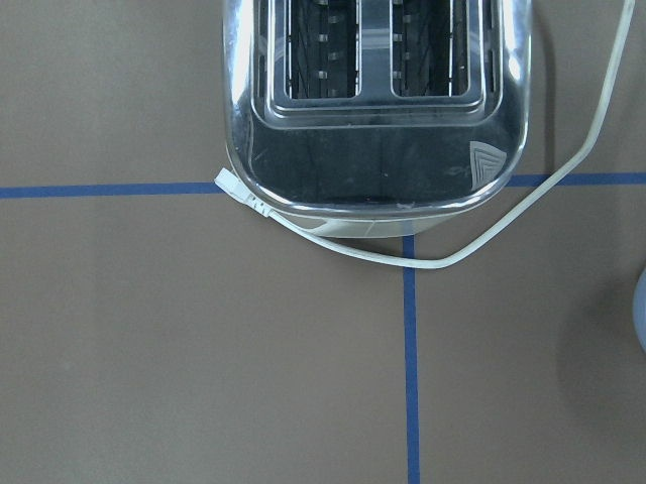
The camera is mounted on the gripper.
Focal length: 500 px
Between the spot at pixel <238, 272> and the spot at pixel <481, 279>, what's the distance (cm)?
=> Around 20.5 cm.
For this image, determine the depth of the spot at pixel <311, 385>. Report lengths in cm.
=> Somewhere near 40.9 cm.
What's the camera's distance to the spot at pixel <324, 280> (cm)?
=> Close to 41.6 cm.
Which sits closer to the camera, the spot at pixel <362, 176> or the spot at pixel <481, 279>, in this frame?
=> Going with the spot at pixel <362, 176>.
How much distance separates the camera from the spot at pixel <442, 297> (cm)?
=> Close to 41.3 cm.
